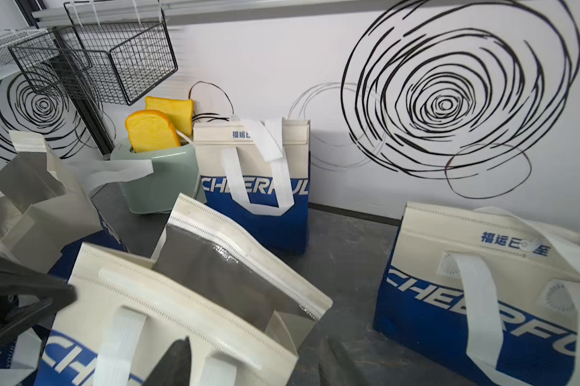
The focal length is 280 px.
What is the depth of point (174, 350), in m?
0.085
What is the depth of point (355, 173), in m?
0.618
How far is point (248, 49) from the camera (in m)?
0.545
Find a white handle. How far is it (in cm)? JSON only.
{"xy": [267, 135], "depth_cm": 39.5}
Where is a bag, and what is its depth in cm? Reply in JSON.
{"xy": [253, 157], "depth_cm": 44.5}
